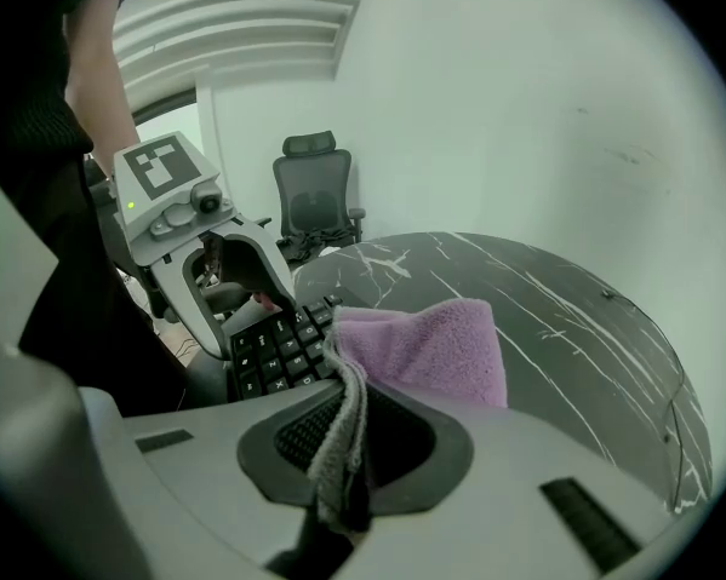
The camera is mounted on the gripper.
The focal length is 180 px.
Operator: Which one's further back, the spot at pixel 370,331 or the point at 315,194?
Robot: The point at 315,194.
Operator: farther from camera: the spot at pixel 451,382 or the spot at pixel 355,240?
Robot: The spot at pixel 355,240.
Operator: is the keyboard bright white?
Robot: no, the keyboard is black with white lettering on its keys.
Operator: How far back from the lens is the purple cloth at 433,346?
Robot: 4.2 inches.
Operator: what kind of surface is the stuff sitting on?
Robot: a dark table with white marble-like veins
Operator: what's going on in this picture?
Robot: a gripper holds a two-tone cloth by a keyboard on a dark marbled table, with another gripper, a person and an empty mesh-back chair nearby.
